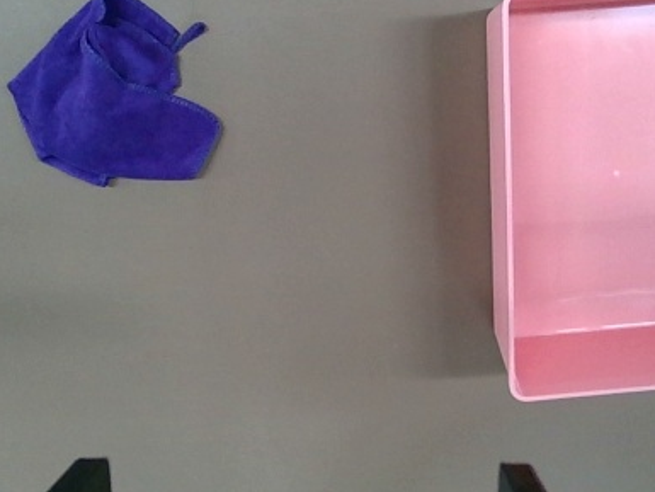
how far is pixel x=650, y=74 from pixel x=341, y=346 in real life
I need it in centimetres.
37.0
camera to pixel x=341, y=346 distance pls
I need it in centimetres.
63.3
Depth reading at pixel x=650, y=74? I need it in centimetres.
55.3
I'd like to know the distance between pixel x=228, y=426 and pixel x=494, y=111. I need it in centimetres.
39.3
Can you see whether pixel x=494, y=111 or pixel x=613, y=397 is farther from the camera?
pixel x=613, y=397
